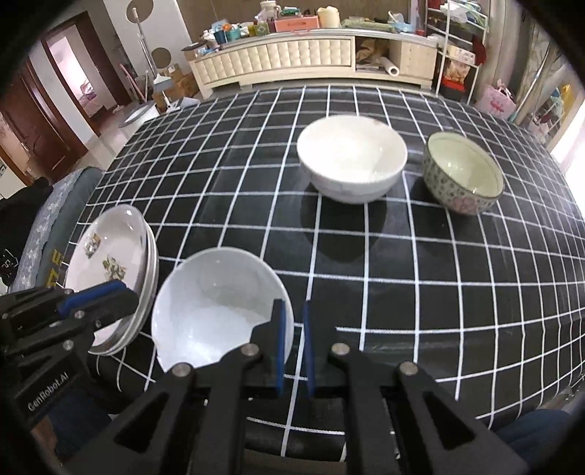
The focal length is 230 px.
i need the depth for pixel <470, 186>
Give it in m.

About 0.208 meters

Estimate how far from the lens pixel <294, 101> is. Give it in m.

About 0.347 meters

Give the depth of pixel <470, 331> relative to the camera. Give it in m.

About 0.152 meters

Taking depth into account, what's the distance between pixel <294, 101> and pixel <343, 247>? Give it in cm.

About 30.6 centimeters

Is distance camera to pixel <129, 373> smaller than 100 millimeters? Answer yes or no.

No

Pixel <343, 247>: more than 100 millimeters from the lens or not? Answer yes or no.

Yes

